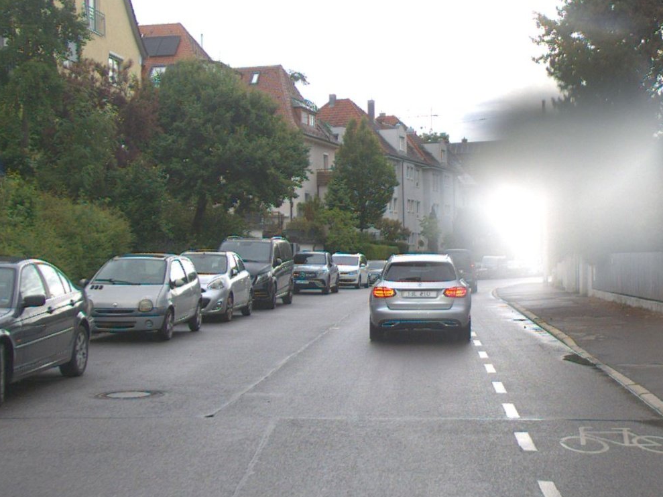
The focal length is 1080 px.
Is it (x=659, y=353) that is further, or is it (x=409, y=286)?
(x=409, y=286)

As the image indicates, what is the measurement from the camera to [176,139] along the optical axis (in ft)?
143

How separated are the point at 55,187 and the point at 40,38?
4084 mm

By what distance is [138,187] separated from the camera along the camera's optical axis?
33536mm

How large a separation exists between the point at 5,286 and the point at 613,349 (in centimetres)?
882

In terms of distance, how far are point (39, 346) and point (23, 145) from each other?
21384 mm

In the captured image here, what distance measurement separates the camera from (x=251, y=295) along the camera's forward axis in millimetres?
26735

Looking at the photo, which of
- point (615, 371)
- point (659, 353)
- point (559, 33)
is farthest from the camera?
point (559, 33)

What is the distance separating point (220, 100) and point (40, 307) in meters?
32.5

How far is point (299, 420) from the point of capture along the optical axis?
1012cm

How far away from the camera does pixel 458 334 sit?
1827cm

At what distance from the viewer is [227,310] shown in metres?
24.6

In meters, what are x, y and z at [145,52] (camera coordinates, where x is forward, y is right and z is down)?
(55.30, -9.17, -9.34)

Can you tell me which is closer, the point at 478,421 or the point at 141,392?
the point at 478,421

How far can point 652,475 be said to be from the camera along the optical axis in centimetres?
759

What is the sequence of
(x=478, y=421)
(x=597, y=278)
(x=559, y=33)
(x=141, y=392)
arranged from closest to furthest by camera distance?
(x=478, y=421), (x=141, y=392), (x=559, y=33), (x=597, y=278)

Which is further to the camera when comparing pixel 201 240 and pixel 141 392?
pixel 201 240

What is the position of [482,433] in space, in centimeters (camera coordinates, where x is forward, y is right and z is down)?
(939, 132, 154)

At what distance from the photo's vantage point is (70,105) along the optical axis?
33.1 meters

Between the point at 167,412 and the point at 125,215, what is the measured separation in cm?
2328

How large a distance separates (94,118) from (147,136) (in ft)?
15.4

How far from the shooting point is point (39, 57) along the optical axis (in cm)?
3251

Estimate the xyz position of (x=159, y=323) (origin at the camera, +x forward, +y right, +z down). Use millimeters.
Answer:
(18973, -2906, 1230)
